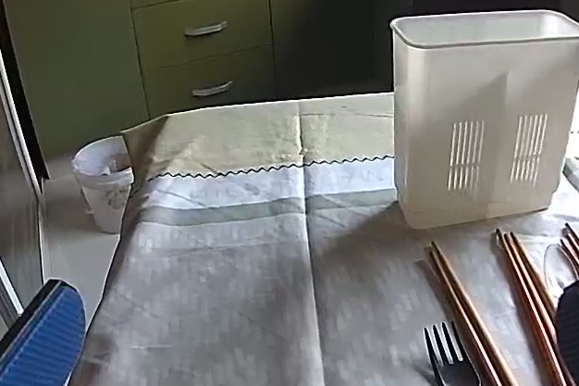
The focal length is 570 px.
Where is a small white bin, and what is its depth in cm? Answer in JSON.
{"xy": [485, 84], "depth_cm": 38.9}
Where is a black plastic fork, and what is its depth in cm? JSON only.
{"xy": [459, 380], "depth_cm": 31.4}
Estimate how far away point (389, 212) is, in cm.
47.5
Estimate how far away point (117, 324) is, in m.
0.368
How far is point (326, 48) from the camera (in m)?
2.106
